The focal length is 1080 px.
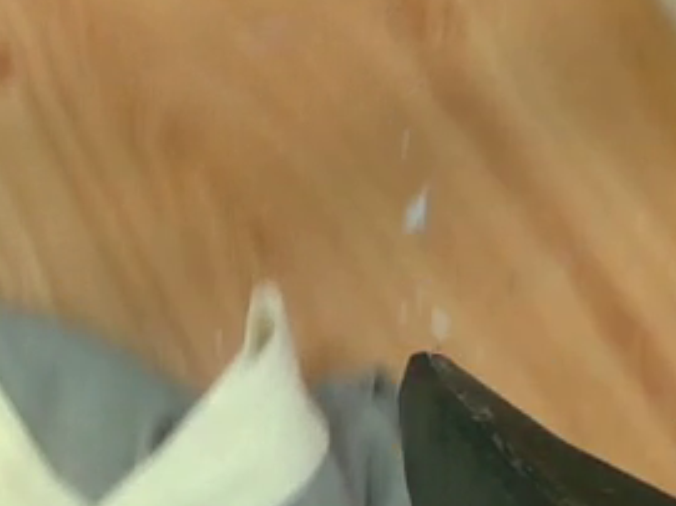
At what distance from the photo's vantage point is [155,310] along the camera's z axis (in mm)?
386

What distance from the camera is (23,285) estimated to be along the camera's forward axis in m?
0.386

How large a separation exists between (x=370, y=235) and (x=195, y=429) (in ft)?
0.413

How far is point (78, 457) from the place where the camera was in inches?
13.69

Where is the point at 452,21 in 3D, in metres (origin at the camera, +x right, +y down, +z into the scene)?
(0.043, -0.091, 0.426)

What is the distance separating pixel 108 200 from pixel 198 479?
0.451 feet

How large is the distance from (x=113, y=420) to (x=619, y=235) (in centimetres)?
19.3

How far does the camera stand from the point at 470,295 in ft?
1.290

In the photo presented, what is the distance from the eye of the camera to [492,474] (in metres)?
0.103

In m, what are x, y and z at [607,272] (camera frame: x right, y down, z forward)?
(0.094, 0.007, 0.398)

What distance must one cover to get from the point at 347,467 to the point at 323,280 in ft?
0.281

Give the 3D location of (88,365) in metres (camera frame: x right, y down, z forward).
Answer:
(-0.084, 0.038, 0.353)

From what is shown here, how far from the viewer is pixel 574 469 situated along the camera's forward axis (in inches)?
4.11

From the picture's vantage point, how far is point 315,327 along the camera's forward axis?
38.7 centimetres

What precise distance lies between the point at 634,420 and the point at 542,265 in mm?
61

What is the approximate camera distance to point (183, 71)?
0.415 meters

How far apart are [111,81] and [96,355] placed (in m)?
0.117

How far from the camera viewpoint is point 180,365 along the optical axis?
0.380 meters
